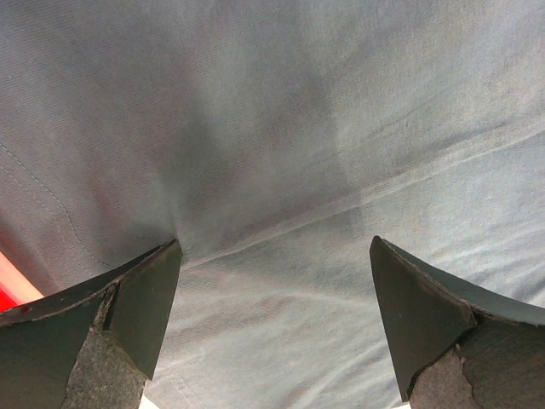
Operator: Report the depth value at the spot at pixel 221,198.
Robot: 14.9 cm
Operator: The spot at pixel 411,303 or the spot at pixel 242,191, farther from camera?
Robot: the spot at pixel 242,191
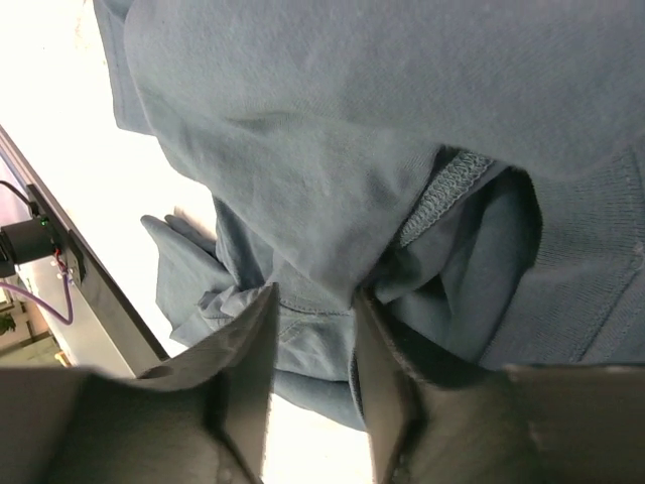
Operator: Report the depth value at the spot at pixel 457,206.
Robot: 11.7 cm
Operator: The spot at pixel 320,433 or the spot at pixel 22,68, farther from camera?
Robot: the spot at pixel 22,68
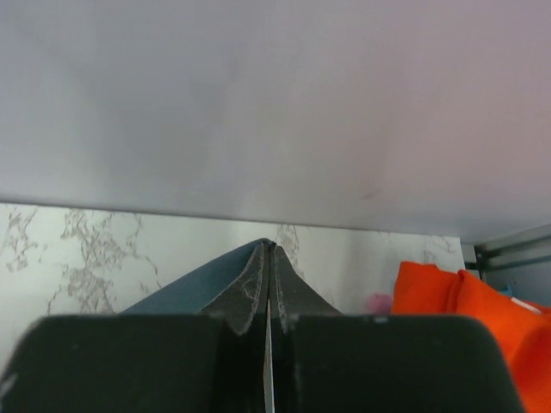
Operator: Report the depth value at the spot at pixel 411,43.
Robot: 11.9 cm
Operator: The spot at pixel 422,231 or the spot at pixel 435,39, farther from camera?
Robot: the spot at pixel 422,231
